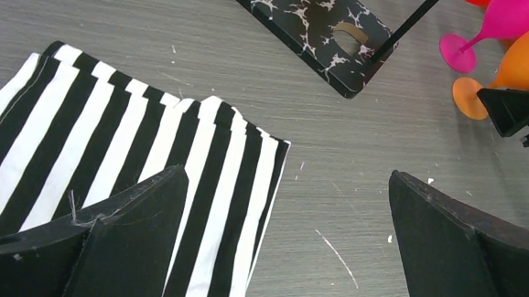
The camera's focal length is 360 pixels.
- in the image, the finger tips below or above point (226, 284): Above.
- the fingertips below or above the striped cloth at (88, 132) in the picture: Below.
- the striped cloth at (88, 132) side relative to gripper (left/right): Left.
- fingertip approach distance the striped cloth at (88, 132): 14.2 centimeters.
